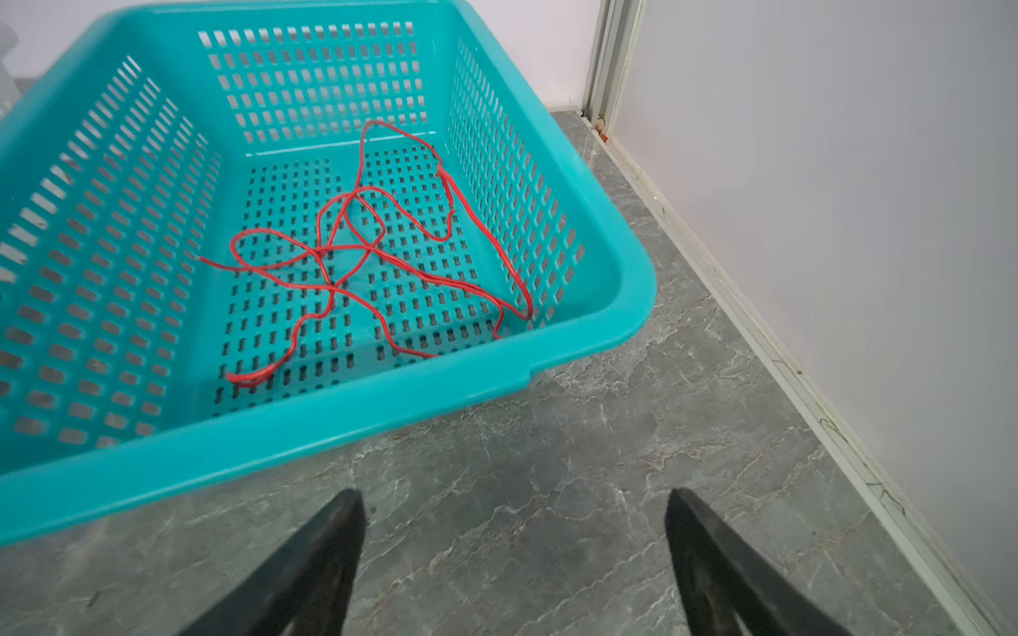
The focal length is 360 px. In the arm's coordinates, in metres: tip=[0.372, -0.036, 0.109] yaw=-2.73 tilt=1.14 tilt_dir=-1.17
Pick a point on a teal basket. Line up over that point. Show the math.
Teal basket: pixel (185, 133)
Going straight down, the gripper lands at: (505, 554)
Gap right in the picture ≈ -0.248 m
Gap up in the picture ≈ 0.248 m
Picture right, in the arm's axes = (cos(yaw), sin(yaw)) = (cos(-2.73), sin(-2.73)) = (-0.916, -0.400)
Picture up, in the arm's axes = (-sin(yaw), cos(yaw)) = (0.400, -0.916)
Move = gap right · picture right + gap up · picture up = -0.248 · (-0.916, -0.400) + 0.248 · (0.400, -0.916) = (0.326, -0.128) m
Goal = tip + move = (0.372, -0.036) + (0.326, -0.128) = (0.698, -0.164) m
Distance to move = √(0.326² + (-0.128)²) = 0.350 m
Already lined up (within 0.02 m)? 0.350 ≥ 0.02, so no
